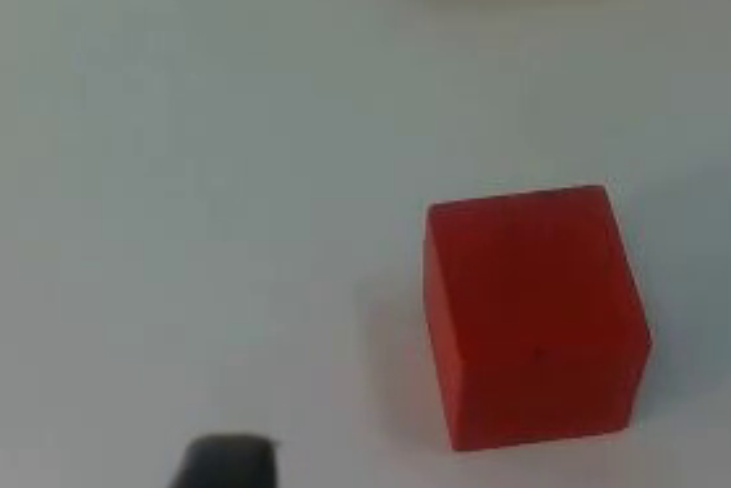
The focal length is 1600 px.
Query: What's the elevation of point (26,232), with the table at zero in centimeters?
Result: 0.0
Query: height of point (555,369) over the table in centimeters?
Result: 4.0
